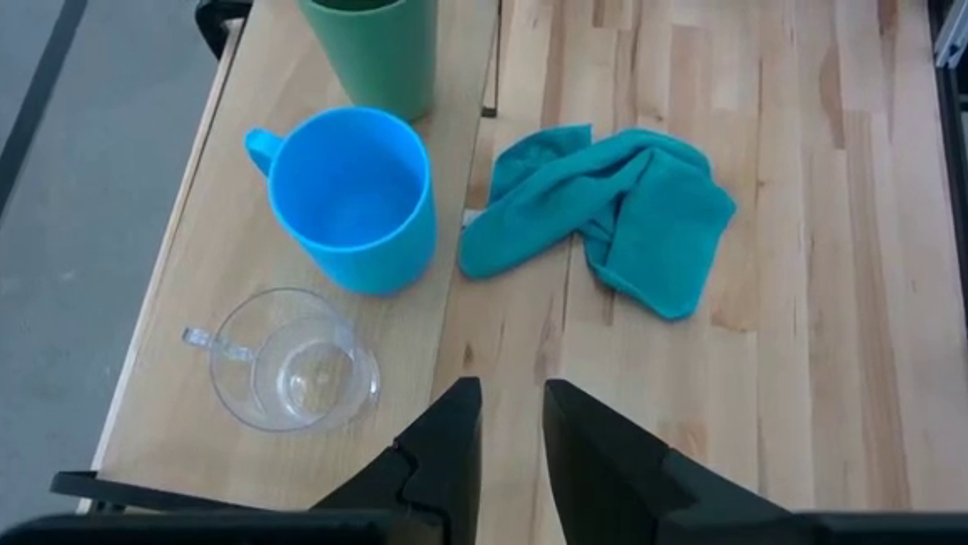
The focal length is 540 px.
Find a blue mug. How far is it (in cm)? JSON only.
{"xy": [351, 193], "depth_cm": 34.9}
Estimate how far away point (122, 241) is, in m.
1.47
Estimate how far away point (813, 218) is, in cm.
53.0
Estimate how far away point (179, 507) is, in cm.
32.7
